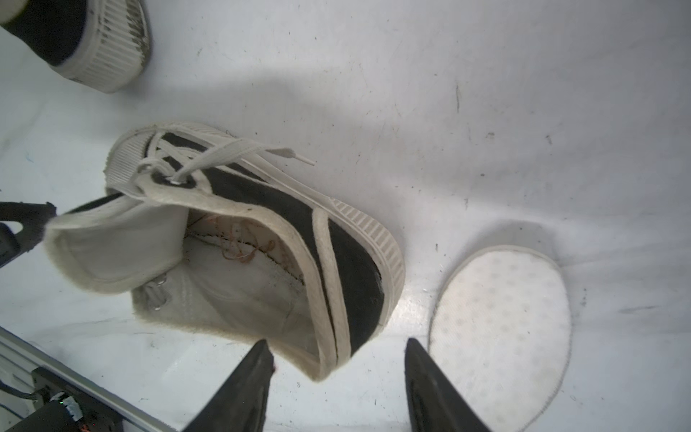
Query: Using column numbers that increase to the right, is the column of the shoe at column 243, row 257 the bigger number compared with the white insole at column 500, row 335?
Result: No.
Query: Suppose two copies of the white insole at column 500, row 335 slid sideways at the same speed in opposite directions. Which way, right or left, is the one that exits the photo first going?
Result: Right.
